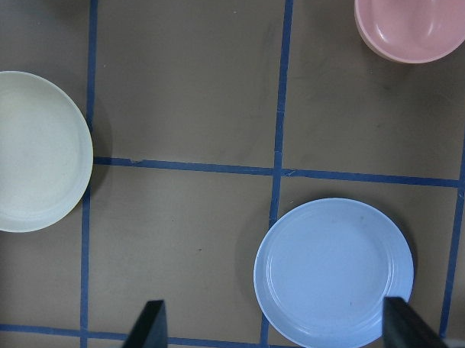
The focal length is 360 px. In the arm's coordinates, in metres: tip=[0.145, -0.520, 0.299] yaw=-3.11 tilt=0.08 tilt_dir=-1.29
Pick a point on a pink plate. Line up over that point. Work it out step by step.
Pink plate: pixel (408, 29)
Going straight down, the gripper lands at: (260, 215)
Error right in the picture ~ 0.186 m
Error up in the picture ~ 0.229 m
Picture right, in the arm's axes = (cos(yaw), sin(yaw)) = (cos(-3.11), sin(-3.11)) = (-1.000, -0.032)
Picture up, in the arm's axes = (-sin(yaw), cos(yaw)) = (0.032, -1.000)
Move = error right * picture right + error up * picture up = 0.186 * (-1.000, -0.032) + 0.229 * (0.032, -1.000) = (-0.179, -0.235) m
New position = tip + move = (0.145, -0.520) + (-0.179, -0.235) = (-0.034, -0.755) m
Length of the move = sqrt((-0.179)**2 + (-0.235)**2) = 0.295 m
Lined up before the move (within 0.02 m)? 0.295 >= 0.02, so no
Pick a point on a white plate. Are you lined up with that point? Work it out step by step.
White plate: pixel (333, 256)
Going straight down, the gripper lands at: (260, 215)
Error right in the picture ~ 0.094 m
Error up in the picture ~ -0.057 m
Picture right, in the arm's axes = (cos(yaw), sin(yaw)) = (cos(-3.11), sin(-3.11)) = (-1.000, -0.032)
Picture up, in the arm's axes = (-sin(yaw), cos(yaw)) = (0.032, -1.000)
Move = error right * picture right + error up * picture up = 0.094 * (-1.000, -0.032) + (-0.057) * (0.032, -1.000) = (-0.096, 0.054) m
New position = tip + move = (0.145, -0.520) + (-0.096, 0.054) = (0.049, -0.466) m
Length of the move = sqrt((-0.096)**2 + 0.054**2) = 0.110 m
Lined up (within 0.02 m)? 0.110 >= 0.02, so no
